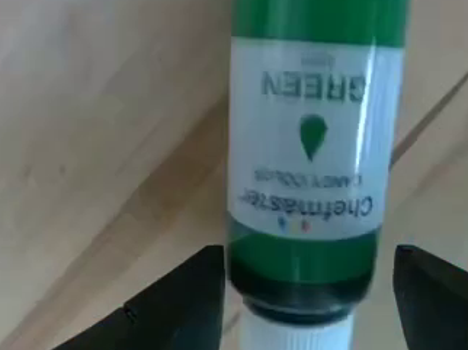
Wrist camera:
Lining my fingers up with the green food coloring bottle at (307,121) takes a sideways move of 0.5 cm to the left.
